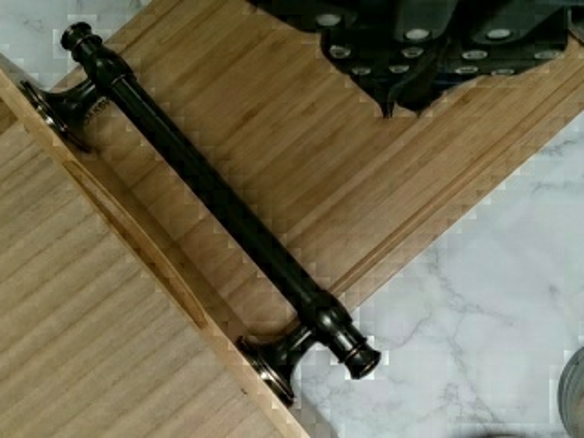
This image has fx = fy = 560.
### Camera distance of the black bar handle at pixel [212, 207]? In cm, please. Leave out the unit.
37.4

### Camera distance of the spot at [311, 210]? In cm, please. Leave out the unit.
43.1

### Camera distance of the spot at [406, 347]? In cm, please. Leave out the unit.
43.1

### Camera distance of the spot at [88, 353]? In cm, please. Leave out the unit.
44.0

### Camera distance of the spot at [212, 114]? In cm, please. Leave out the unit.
44.5

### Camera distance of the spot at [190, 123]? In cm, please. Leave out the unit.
44.5

